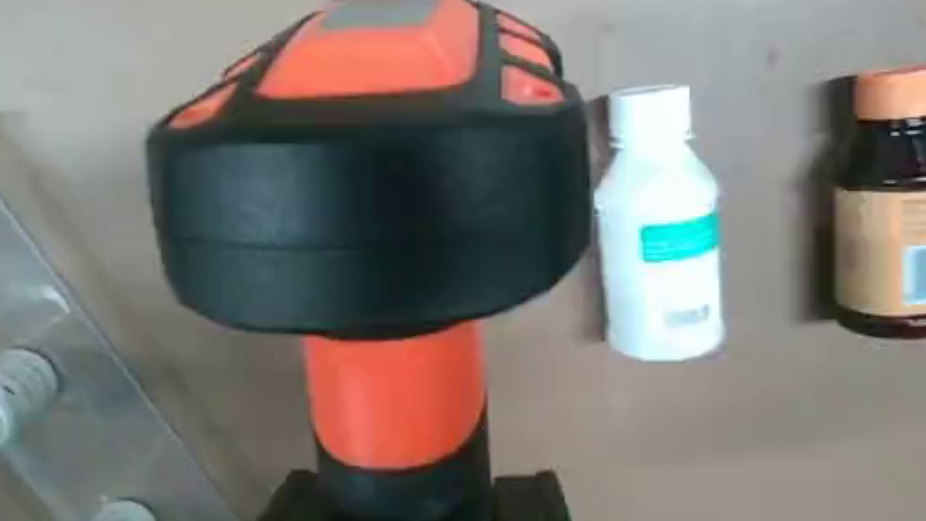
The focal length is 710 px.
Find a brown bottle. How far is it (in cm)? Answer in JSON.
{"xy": [899, 200], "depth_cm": 25.5}
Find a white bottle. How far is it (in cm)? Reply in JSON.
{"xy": [661, 222], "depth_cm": 25.3}
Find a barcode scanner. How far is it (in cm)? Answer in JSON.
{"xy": [369, 219], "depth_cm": 7.5}
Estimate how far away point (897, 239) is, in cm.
25.8
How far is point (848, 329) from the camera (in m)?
0.284
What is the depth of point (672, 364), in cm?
31.5
